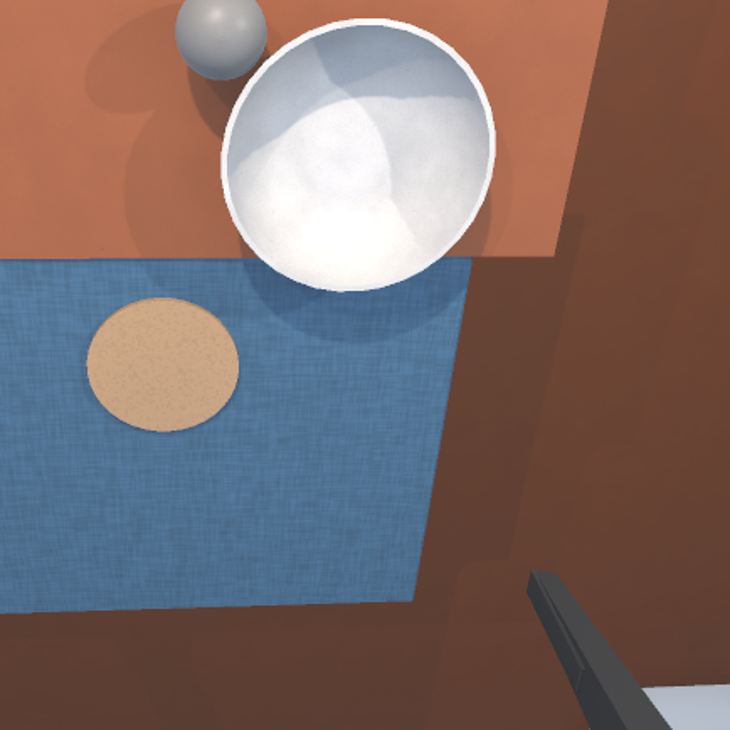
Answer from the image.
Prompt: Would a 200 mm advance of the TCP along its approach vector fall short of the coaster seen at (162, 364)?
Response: yes

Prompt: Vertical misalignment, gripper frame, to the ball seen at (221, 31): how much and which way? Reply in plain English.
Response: I'd say 59 mm up.

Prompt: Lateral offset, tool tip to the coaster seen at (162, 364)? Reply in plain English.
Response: It comes to 38 mm left.

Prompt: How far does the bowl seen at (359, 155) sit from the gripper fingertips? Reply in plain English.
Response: I estimate 323 mm.

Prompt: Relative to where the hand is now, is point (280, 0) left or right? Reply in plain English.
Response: Hmm, right.

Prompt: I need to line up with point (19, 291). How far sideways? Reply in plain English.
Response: Best guess: 117 mm left.

